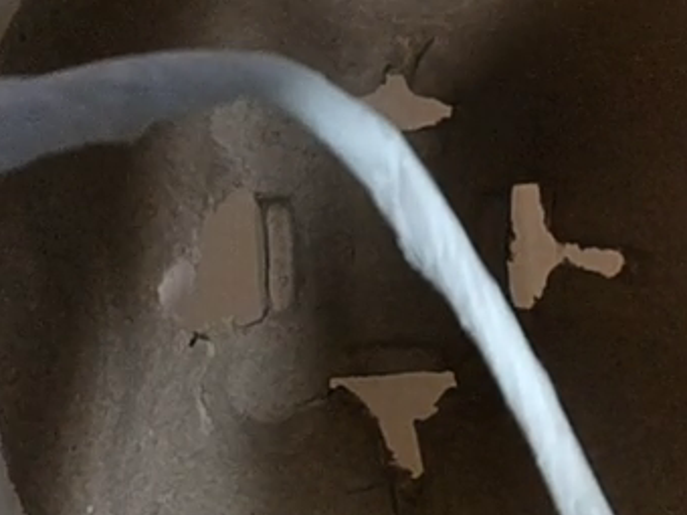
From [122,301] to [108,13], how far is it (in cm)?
4.5

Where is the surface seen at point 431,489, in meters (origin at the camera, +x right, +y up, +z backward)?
(0.012, -0.035, -0.097)

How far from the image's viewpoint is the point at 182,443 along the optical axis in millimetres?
100

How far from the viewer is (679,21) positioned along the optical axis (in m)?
0.092

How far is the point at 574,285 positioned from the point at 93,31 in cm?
8.5

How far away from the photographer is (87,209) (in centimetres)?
10.2

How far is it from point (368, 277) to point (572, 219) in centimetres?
3.3

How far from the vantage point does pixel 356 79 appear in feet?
0.330

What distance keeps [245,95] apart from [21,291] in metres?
0.047

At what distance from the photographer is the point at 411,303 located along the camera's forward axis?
10.7 cm

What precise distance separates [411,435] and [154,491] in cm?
4.0

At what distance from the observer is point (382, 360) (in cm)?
10.7

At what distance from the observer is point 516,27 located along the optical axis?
0.318 feet

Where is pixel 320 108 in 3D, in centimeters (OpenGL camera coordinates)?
(-0.4, 2.2, -9.9)

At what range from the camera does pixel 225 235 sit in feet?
0.344

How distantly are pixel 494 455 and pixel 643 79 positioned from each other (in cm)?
6.2

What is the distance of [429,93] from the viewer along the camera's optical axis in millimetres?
101

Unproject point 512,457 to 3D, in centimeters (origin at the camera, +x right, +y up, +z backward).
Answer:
(2.5, -3.0, -9.8)
